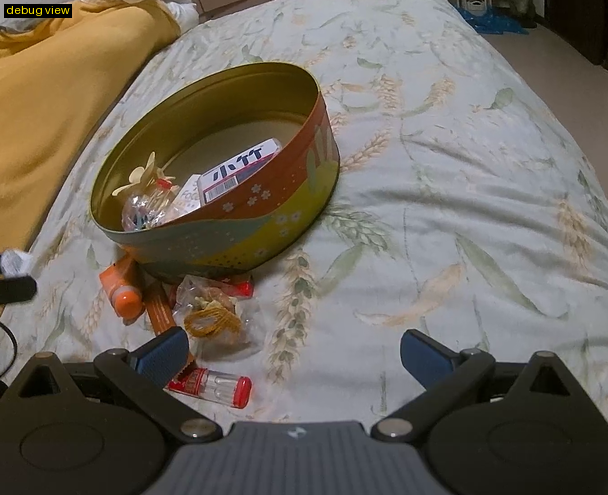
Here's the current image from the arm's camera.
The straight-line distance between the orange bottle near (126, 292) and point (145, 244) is 0.07 m.
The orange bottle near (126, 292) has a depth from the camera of 0.28 m.
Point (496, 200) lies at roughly 0.24 m from the camera.
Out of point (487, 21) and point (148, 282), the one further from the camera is point (487, 21).
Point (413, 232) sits 0.25 m from the camera.
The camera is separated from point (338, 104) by 0.39 m.
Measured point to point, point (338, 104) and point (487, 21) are 2.31 m apart.
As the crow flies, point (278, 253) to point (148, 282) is 0.14 m.
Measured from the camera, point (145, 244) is 0.25 m away.
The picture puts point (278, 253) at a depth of 0.29 m.
